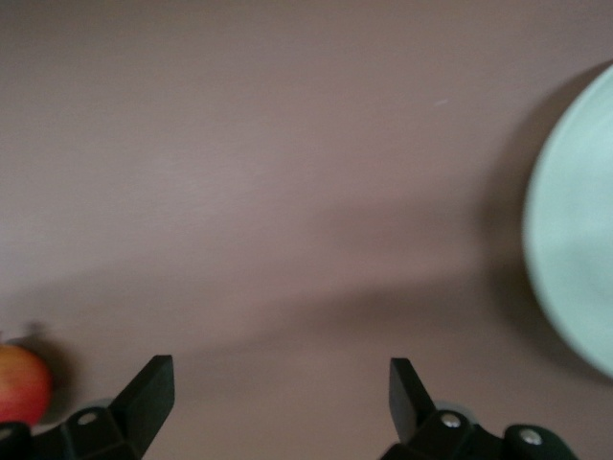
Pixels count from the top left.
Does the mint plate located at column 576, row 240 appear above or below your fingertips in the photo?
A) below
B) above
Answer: B
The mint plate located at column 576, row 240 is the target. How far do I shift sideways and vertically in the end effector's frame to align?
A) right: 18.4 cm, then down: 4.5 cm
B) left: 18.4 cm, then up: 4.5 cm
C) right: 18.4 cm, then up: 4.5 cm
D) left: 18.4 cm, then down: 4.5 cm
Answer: C
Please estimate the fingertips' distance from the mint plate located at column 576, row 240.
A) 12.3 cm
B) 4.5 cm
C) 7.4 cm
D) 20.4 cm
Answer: D
